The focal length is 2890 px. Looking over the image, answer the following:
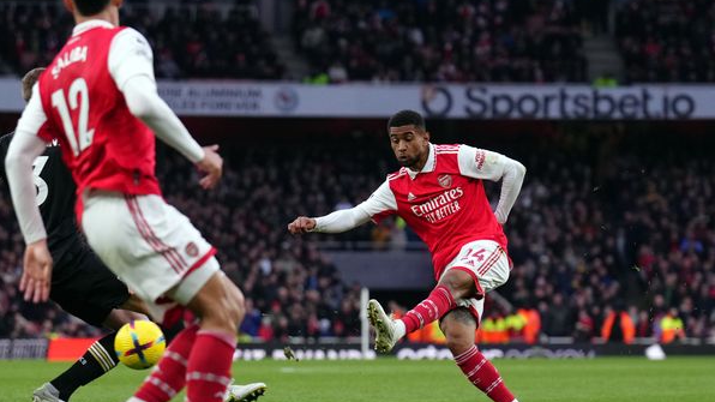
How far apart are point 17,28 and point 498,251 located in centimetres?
5507

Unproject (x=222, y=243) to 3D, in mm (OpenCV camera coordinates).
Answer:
(-3276, 1019, 70084)

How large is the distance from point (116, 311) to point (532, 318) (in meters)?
44.6

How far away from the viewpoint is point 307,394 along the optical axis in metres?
29.7

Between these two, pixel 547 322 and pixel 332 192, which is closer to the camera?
pixel 547 322

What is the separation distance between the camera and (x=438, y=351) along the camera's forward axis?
5953 cm

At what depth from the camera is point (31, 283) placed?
486 inches

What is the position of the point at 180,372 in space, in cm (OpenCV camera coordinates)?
(-80, 77, 1298)

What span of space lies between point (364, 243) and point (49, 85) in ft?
202

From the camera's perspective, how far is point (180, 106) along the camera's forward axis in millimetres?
72471

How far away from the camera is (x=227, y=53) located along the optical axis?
75745 mm

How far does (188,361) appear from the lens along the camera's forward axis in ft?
41.4

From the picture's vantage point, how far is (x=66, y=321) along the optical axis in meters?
62.2

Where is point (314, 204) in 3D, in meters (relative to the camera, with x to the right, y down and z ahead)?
(-1.11, 0.09, 75.31)

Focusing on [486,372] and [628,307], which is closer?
[486,372]

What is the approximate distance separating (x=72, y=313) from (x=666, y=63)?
60800mm

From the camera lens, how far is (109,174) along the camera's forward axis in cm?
1250

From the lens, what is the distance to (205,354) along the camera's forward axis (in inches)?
490

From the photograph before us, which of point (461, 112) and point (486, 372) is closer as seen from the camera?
point (486, 372)

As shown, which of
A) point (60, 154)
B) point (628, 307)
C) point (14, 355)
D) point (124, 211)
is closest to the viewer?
point (124, 211)

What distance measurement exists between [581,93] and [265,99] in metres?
8.30

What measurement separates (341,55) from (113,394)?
161ft

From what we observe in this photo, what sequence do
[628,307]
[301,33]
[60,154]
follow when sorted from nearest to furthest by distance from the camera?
[60,154], [628,307], [301,33]
